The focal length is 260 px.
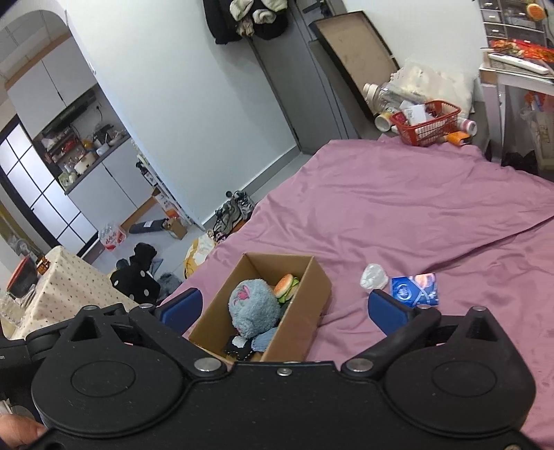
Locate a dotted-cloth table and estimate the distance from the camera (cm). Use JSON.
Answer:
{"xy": [66, 287], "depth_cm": 53.4}

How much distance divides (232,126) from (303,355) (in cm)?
144.0

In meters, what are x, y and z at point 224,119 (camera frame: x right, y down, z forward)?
(-0.359, -0.656, 1.437)

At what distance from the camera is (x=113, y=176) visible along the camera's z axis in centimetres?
204.3

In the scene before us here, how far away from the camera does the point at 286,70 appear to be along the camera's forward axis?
134.5cm

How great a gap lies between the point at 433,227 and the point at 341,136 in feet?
3.89

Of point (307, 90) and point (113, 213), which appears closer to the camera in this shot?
point (307, 90)

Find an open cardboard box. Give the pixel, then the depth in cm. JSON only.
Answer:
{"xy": [308, 305], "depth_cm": 35.8}

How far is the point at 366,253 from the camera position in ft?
1.43

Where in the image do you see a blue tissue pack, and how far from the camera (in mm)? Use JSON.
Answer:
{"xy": [414, 290], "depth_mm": 329}

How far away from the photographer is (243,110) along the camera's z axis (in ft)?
4.89

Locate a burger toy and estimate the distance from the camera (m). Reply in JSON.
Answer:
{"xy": [286, 285], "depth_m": 0.413}

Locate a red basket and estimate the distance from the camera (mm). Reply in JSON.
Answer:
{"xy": [428, 123], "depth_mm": 563}

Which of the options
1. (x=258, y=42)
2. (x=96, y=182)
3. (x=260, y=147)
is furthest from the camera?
(x=96, y=182)

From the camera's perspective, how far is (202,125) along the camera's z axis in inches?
53.75

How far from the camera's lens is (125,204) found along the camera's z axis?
221.3 cm

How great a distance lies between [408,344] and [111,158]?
8.649 ft

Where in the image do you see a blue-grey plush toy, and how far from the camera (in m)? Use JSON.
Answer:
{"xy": [253, 306], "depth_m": 0.392}

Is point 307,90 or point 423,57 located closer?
point 423,57

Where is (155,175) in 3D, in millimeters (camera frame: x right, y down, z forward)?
(-826, -339, 1495)

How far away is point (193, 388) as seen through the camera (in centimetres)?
4.7

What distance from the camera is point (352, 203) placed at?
561 mm

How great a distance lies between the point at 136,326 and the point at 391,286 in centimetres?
35.4
